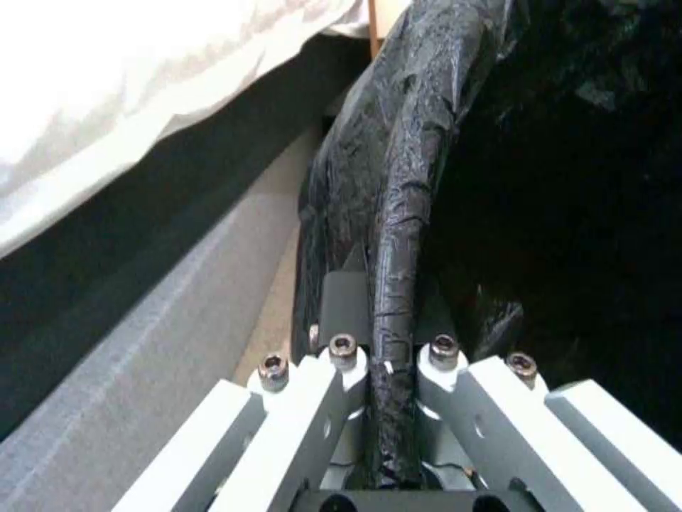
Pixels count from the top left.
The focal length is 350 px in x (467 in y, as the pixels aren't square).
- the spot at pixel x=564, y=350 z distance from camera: 21.6 centimeters
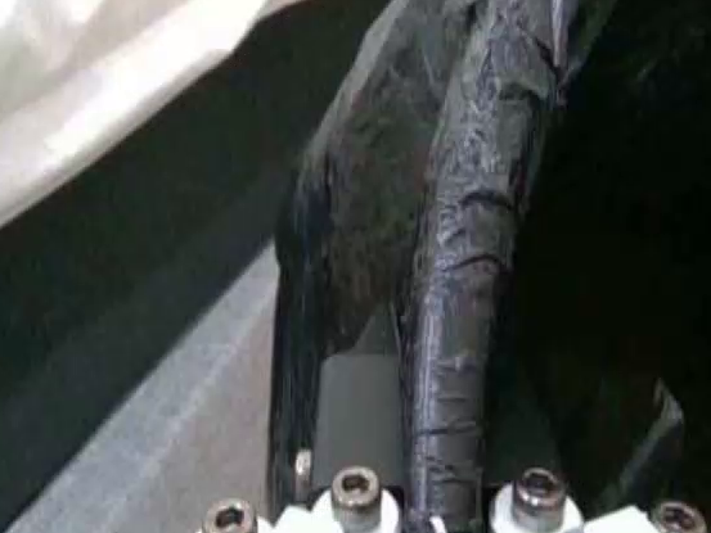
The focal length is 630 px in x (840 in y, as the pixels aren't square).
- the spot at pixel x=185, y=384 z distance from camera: 36.7 centimeters
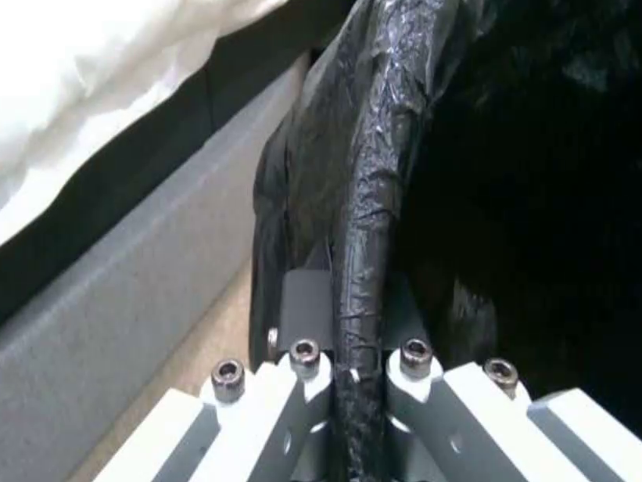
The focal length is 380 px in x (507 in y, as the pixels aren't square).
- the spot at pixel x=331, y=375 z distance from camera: 9.3 centimeters
